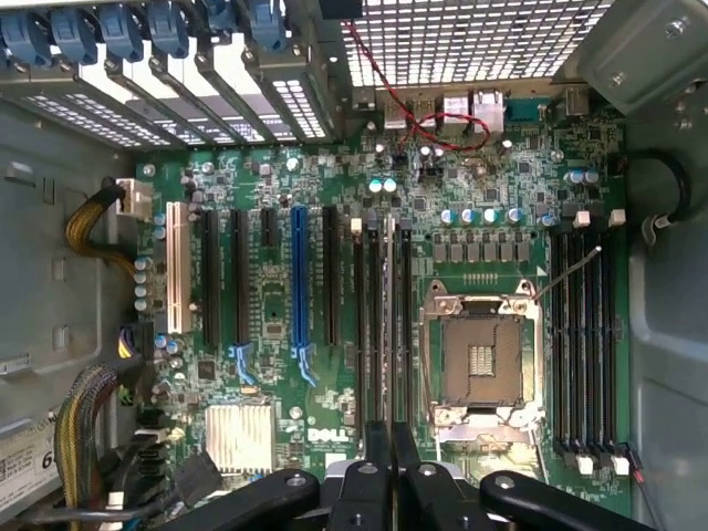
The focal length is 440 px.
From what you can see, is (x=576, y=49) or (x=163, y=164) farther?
(x=163, y=164)

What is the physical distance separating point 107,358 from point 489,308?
24.6 cm

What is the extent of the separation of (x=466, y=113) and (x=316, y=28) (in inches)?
4.18

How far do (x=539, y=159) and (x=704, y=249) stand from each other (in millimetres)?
104

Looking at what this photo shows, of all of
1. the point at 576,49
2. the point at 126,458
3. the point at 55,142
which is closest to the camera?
the point at 576,49

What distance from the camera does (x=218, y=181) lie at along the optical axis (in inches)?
11.59

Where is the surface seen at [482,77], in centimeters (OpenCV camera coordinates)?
(7.2, -10.7, 23.9)

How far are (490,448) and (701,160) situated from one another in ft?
0.652

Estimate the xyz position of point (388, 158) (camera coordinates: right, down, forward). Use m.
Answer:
(0.023, -0.073, 0.285)

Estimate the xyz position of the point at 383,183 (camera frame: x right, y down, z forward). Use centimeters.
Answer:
(2.0, -5.7, 28.6)

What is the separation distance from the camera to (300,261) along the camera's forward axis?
0.280 metres

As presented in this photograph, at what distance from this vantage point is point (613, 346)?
269 millimetres

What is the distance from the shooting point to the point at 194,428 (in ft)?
0.972

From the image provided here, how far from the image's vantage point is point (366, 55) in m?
0.205

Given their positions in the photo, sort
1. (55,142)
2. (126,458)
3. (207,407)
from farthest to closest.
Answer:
(207,407), (126,458), (55,142)

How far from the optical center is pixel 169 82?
0.639 ft

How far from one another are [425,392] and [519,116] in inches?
7.26

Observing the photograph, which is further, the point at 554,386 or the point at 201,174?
the point at 201,174

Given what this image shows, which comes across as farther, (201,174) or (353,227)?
(201,174)

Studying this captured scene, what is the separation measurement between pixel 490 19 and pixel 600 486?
0.278 meters

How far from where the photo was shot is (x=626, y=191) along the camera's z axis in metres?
0.272

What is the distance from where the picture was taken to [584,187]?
274mm

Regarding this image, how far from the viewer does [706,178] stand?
0.205 metres
